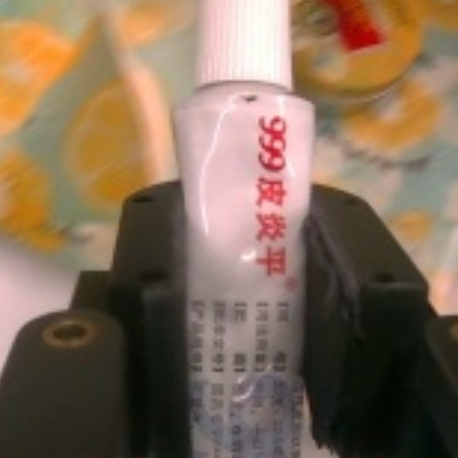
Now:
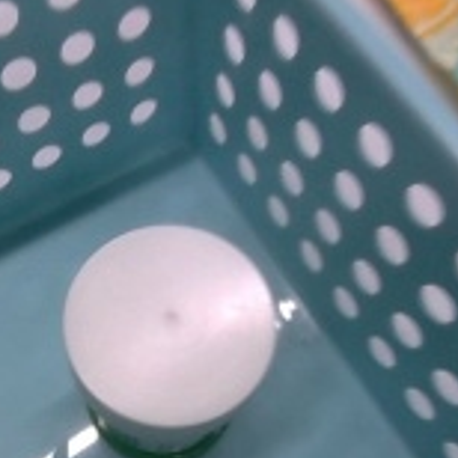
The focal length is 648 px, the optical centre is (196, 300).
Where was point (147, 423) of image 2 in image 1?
out of view
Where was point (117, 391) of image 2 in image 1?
out of view
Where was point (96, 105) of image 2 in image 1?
out of view
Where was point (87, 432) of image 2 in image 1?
out of view
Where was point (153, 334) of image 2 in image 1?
out of view
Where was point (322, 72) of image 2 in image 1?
out of view
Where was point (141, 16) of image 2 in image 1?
out of view
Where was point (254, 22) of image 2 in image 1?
out of view
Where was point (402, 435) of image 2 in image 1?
out of view
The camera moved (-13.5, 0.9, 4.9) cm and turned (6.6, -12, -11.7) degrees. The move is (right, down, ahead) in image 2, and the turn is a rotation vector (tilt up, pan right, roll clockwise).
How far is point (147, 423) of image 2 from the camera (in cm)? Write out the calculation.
In image 1: out of view, so can't triangulate
Depth by eye ≈ 11.5 cm
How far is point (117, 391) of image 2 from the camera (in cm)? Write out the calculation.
In image 1: out of view, so can't triangulate
Depth by eye ≈ 11.6 cm
